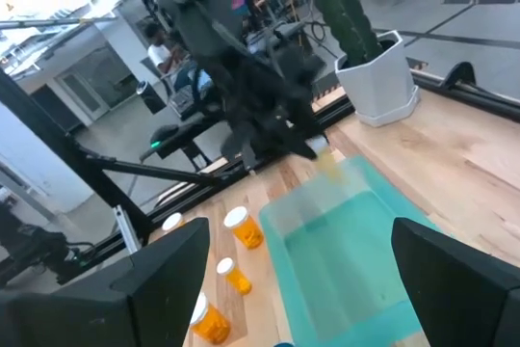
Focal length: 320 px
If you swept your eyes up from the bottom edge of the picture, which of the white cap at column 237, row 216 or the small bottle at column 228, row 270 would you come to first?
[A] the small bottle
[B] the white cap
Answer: A
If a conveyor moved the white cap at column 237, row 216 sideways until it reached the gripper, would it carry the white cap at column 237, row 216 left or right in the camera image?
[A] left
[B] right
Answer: B
